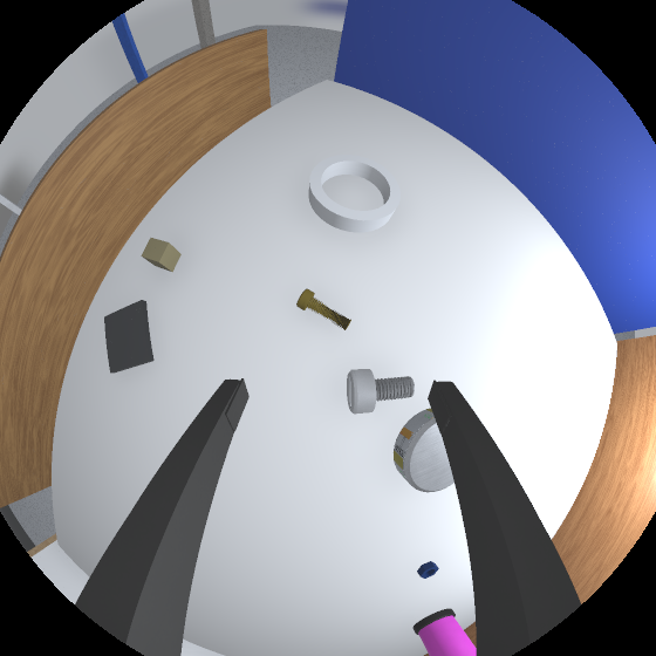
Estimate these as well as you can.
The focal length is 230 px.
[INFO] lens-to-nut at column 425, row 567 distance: 177 mm
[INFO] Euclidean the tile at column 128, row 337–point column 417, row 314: 307 mm
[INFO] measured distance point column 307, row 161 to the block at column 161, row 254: 204 mm
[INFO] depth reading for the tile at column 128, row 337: 183 mm
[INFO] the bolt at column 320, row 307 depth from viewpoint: 203 mm
